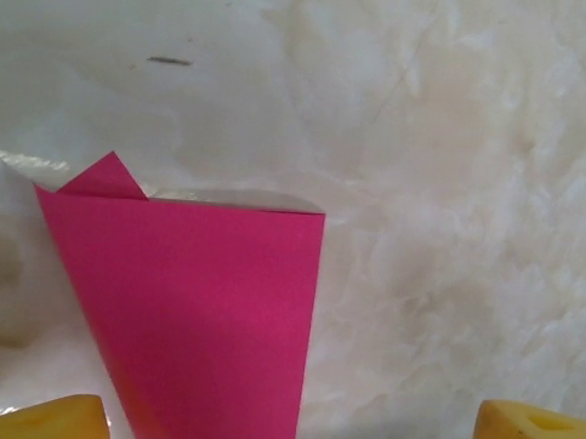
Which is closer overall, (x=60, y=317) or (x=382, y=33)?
(x=60, y=317)

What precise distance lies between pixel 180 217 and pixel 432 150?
98 millimetres

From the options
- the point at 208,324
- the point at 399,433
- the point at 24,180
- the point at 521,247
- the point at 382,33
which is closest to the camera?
the point at 24,180

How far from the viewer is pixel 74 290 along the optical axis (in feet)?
0.346

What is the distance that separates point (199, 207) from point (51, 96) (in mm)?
41

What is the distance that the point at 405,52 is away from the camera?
0.504 feet

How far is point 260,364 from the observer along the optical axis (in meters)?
0.140

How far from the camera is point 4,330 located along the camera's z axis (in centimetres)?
9.9

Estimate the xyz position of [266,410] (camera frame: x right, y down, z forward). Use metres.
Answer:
(-0.008, 0.059, 0.145)

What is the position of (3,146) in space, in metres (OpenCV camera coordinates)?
(-0.056, -0.014, 0.093)

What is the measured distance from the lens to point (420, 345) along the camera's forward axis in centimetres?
19.3

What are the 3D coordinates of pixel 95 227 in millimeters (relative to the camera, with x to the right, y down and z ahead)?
(-44, 2, 105)

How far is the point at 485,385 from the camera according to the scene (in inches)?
9.27

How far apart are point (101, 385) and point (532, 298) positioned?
215mm

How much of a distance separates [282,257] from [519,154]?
129mm

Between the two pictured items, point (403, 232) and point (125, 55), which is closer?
point (125, 55)

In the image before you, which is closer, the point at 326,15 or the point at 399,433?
the point at 326,15

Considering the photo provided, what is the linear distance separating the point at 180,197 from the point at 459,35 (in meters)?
0.114

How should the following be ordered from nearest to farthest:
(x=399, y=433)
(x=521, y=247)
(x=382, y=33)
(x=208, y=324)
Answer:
(x=208, y=324)
(x=382, y=33)
(x=399, y=433)
(x=521, y=247)

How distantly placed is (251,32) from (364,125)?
0.154 ft

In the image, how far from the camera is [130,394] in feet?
0.386

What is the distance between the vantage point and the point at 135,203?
109mm

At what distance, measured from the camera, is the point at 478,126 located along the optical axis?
185 mm
